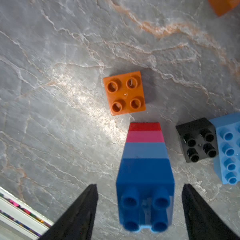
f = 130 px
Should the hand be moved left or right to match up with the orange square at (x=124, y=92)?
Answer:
left
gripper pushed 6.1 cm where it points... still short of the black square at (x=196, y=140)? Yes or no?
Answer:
no
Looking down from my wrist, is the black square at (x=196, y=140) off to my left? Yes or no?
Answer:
no
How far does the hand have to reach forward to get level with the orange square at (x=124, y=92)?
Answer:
approximately 1.8 in
